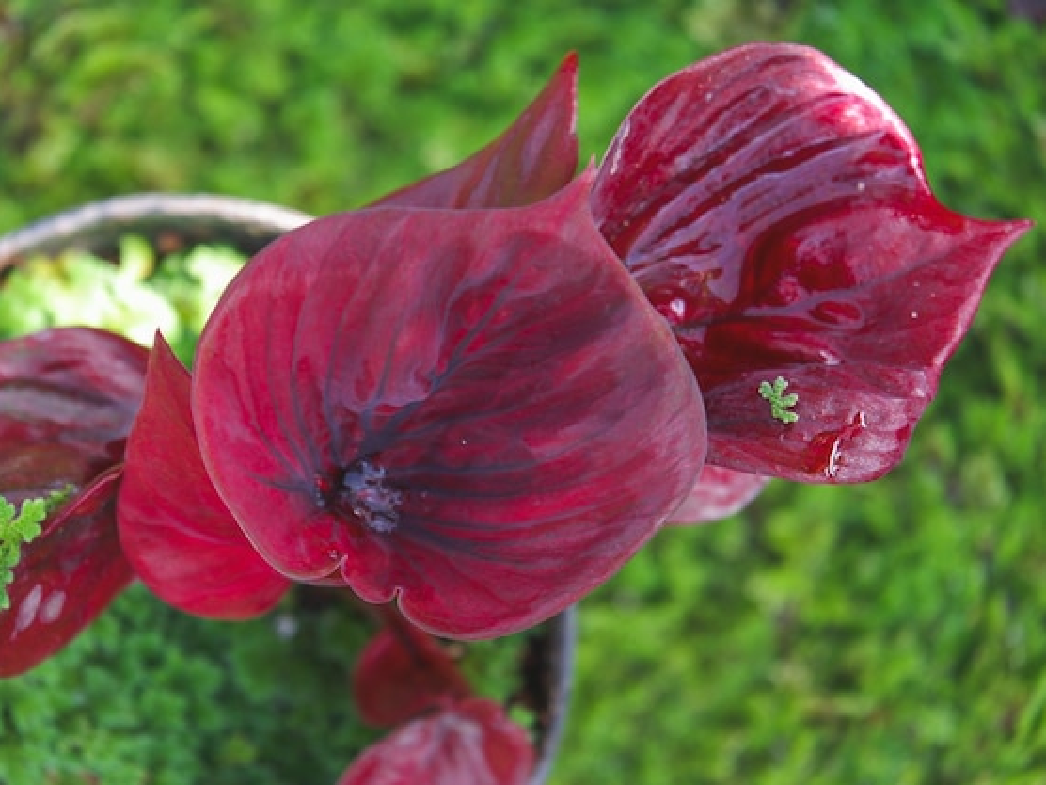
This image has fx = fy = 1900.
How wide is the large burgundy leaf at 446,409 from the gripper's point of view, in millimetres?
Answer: 73
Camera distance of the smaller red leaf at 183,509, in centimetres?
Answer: 30
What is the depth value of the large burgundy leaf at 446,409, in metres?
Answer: 0.28
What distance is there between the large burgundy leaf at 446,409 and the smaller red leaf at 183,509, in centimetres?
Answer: 5
